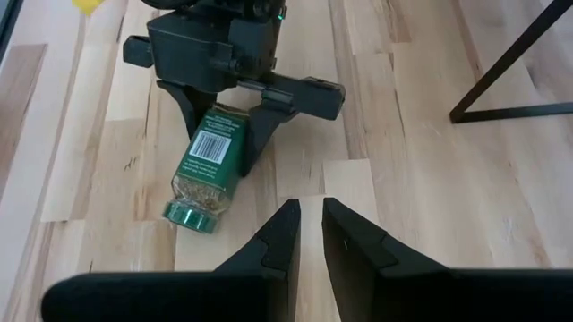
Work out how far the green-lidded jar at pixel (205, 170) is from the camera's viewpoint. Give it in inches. It's about 9.1 inches away.
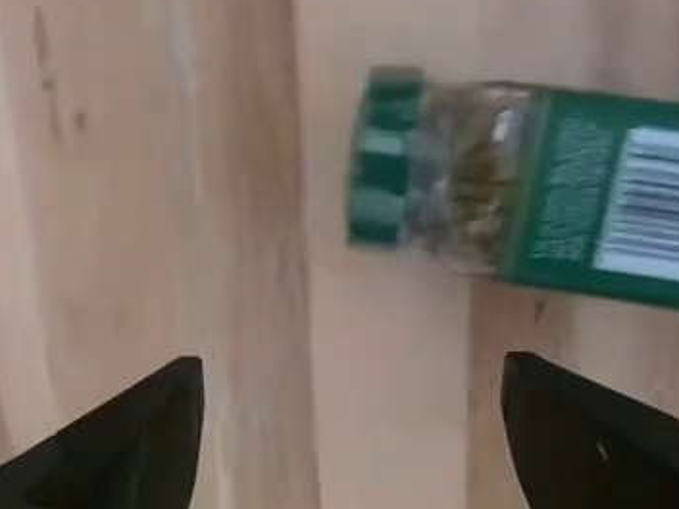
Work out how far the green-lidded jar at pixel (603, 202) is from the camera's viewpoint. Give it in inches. It's about 5.0 inches away.
